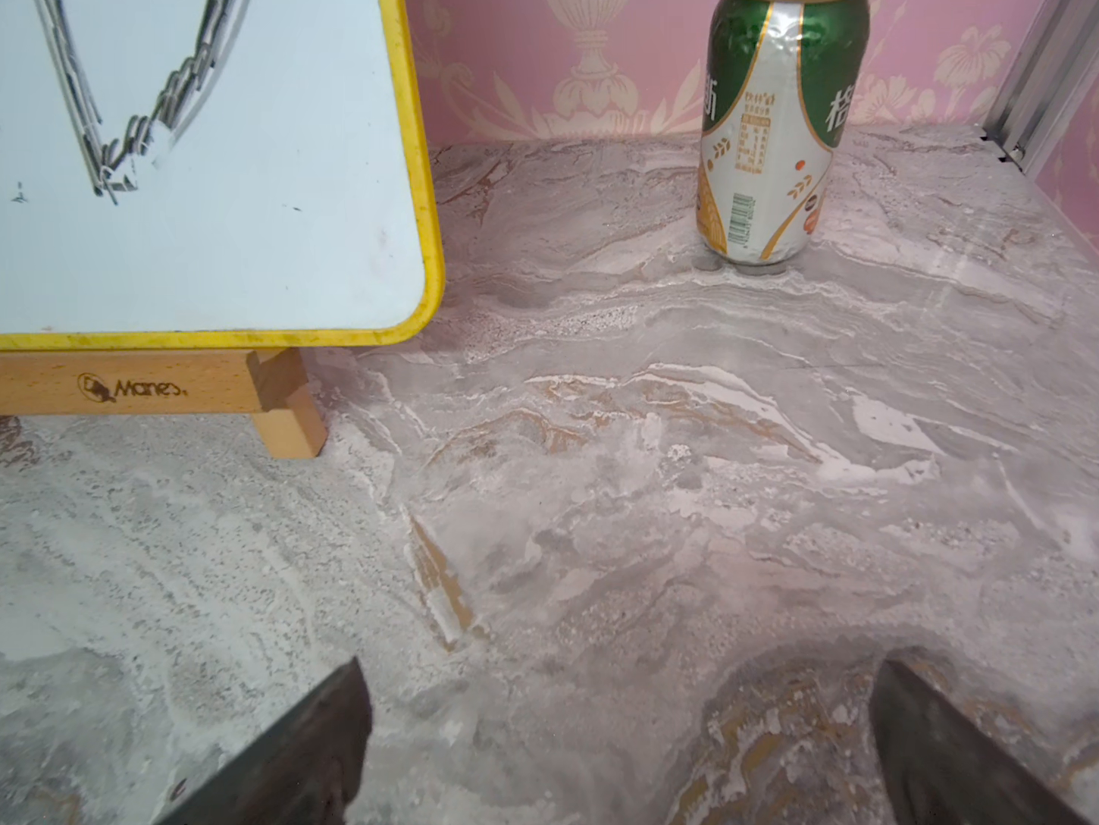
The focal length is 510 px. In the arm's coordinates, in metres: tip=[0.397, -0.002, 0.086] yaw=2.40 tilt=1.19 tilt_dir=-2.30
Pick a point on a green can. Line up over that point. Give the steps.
Green can: at (790, 20)
Where the gripper would land: (622, 762)
Offset right in the picture ≈ 0.068 m
Offset up in the picture ≈ 0.203 m
Picture right, in the arm's axes = (cos(yaw), sin(yaw)) = (cos(2.40), sin(2.40)) = (-0.737, 0.675)
Picture up, in the arm's axes = (-sin(yaw), cos(yaw)) = (-0.675, -0.737)
Move = offset right × picture right + offset up × picture up = 0.068 × (-0.737, 0.675) + 0.203 × (-0.675, -0.737) = (-0.187, -0.104) m
New position = tip + move = (0.397, -0.002) + (-0.187, -0.104) = (0.210, -0.106) m
Length of the move = √((-0.187)² + (-0.104)²) = 0.214 m
Lined up already (within 0.02 m)? 0.214 ≥ 0.02, so no
